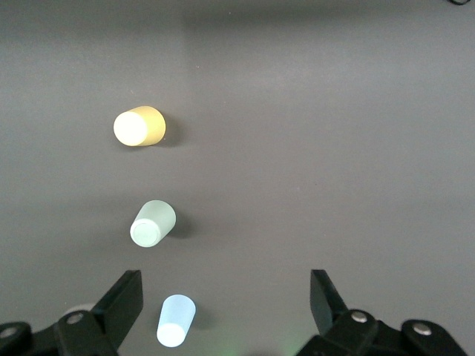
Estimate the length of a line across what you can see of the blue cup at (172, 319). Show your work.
Real size ≈ 6.7 cm
Endpoints: (159, 316), (190, 325)
Size in pixels = sqrt((190 - 159)^2 + (325 - 316)^2) = 32 px
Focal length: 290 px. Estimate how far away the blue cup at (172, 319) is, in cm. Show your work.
Distance = focal length * real size / size in pixels = 290 * 6.7 / 32 = 60.7 cm
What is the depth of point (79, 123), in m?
0.554
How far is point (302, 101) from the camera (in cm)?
54.8
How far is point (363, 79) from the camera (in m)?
0.540
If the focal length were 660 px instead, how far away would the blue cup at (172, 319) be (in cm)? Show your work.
Distance = focal length * real size / size in pixels = 660 * 6.7 / 32 = 138.2 cm
